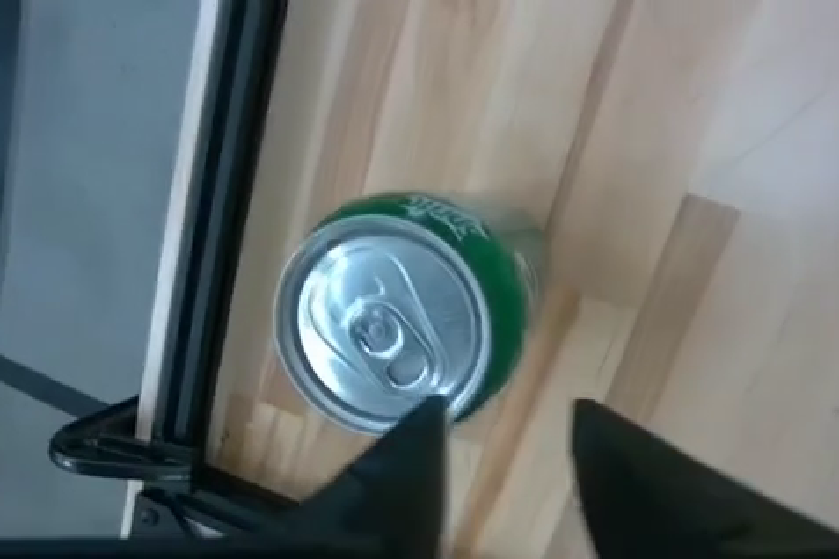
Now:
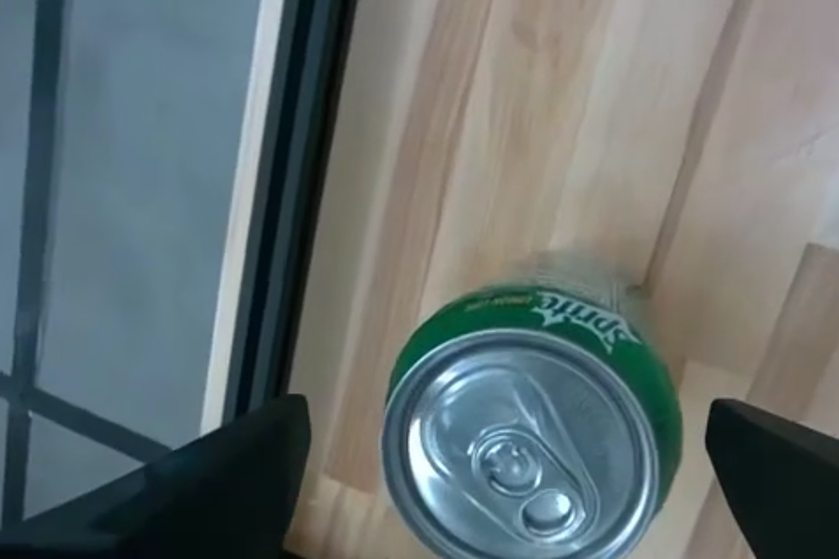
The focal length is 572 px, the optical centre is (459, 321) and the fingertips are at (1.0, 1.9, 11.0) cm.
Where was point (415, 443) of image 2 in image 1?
[304, 311]
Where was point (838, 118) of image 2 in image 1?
[712, 82]
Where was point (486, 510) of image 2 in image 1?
[358, 368]
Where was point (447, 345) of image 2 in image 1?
[331, 230]
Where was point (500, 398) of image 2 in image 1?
[370, 274]
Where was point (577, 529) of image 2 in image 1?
[428, 385]
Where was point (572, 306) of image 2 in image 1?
[433, 205]
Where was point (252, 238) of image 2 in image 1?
[197, 160]
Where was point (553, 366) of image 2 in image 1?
[416, 251]
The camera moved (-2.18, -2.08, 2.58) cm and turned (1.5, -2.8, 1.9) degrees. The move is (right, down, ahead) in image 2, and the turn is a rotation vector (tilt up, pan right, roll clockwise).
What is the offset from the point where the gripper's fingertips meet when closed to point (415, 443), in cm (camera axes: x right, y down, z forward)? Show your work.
Same point in image 1: (304, 311)
Lens distortion: small
Without the rotation = (304, 311) rotated by (-1.5, 2.8, -1.9) degrees = (334, 331)
Shift in y = 331 - 443 = -112 px
Pixels from centre = 331 - 321 = 10 px
Depth = (focal length · move down - pixels from centre · move ahead) / shift = (572 · (-2.08) - 10 · 2.58) / (-112) = (-1189.76 - 25.8) / (-112) = -1215.56 / (-112) = 10.9 cm
Right of the camera = (x - centre x) · depth / focal length = (415 - 459) · 10.9 / 572 = -0.8 cm
Down from the camera = (y - centre y) · depth / focal length = (443 - 321) · 10.9 / 572 = 2.3 cm
From the fingertips = (right, down, depth) - fingertips = (-0.8, 2.3, 10.9) - (1.0, 1.9, 11.0) = (-1.8, 0.4, -0.1) cm
Between the fingers? yes
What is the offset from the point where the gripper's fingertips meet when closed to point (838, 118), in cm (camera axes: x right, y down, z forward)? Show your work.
Same point in image 1: (712, 82)
Lens distortion: small
Without the rotation = (712, 82) rotated by (-1.5, 2.8, -1.9) degrees = (735, 85)
Shift in x = 735 - 838 = -103 px
Pixels from centre = 735 - 459 = 276 px
Depth = (focal length · move right - pixels from centre · move ahead) / shift = (572 · (-2.18) - 276 · 2.58) / (-103) = (-1246.96 - 712.08) / (-103) = -1959.04 / (-103) = 19.0 cm
Right of the camera ≈ 12.8 cm
Down from the camera ≈ -6.9 cm
From the fingertips = (right, down, depth) - fingertips = (12.8, -6.9, 19.0) - (1.0, 1.9, 11.0) = (11.8, -8.8, 8.0) cm
Between the fingers? no
